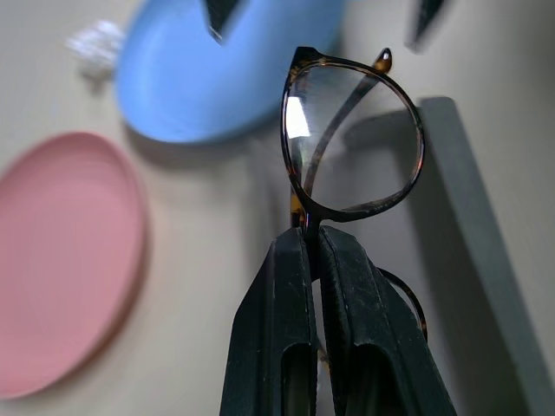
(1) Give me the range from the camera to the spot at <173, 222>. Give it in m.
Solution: 0.229 meters.
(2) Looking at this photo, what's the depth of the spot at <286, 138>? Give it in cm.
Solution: 10.9 centimeters.
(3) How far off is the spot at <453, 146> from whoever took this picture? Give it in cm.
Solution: 14.1 centimeters.
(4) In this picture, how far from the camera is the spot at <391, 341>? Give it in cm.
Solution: 6.0 centimeters.
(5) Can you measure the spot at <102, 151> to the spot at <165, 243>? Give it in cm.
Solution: 9.9 centimeters.
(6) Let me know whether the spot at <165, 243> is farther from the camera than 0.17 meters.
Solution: Yes.
